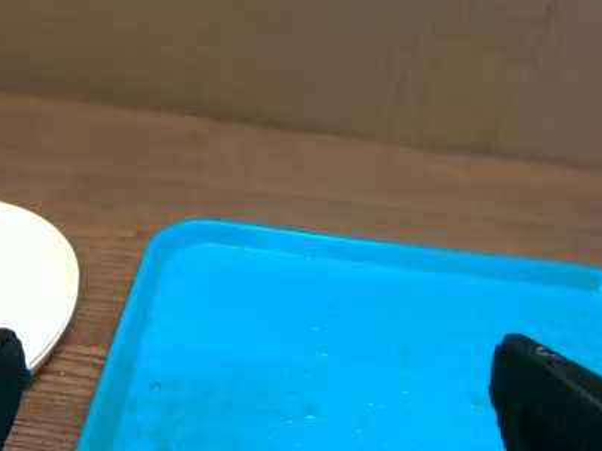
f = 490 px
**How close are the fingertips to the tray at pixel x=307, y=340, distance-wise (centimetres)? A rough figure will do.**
Approximately 23 centimetres.

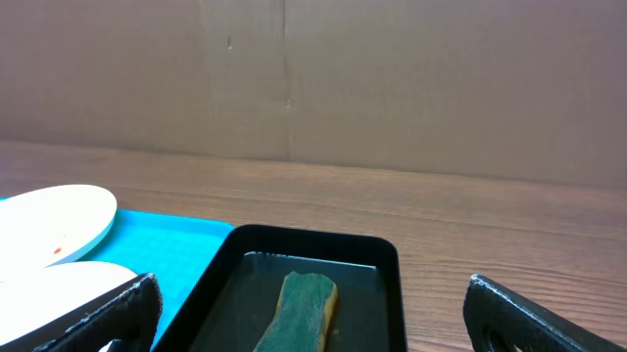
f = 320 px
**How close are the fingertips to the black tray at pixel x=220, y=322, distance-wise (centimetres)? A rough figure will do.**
Approximately 24 centimetres.

